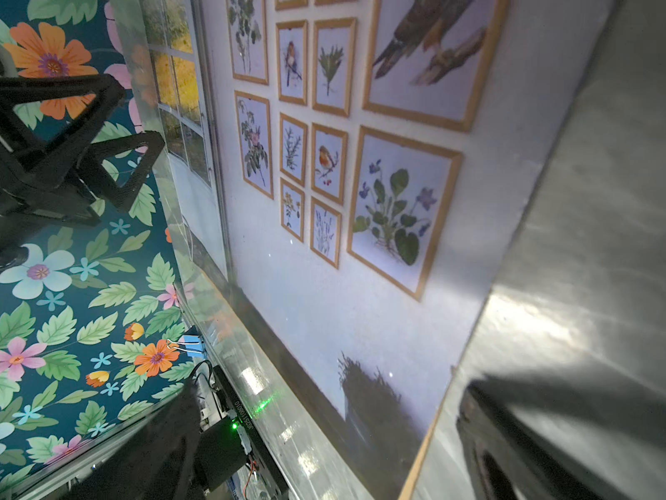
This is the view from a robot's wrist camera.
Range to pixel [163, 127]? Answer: 27.5 cm
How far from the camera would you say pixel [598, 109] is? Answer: 5.2 cm
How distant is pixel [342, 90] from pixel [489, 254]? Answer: 6.8 cm
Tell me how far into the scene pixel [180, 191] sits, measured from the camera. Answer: 29.7 cm
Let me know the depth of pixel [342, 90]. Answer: 9.5 cm
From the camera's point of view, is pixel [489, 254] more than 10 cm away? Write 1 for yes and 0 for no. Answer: 0
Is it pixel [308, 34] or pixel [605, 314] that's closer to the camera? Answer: pixel [605, 314]
